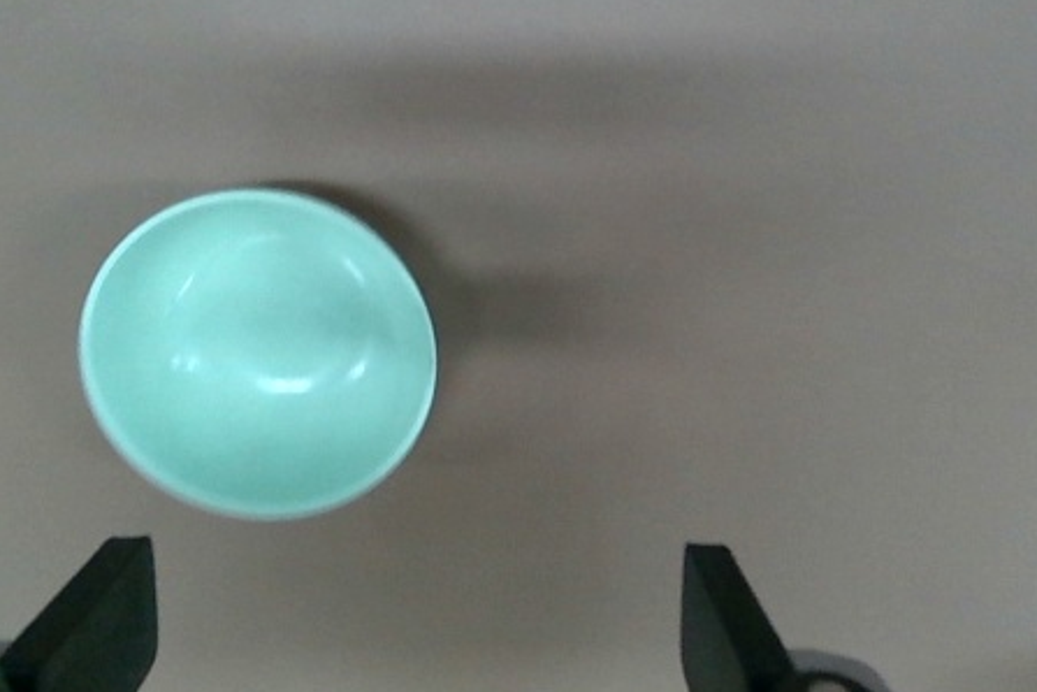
The green bowl near 260,358 has a width of 0.137 metres.
The green bowl near 260,358 appears at a camera distance of 0.391 metres.
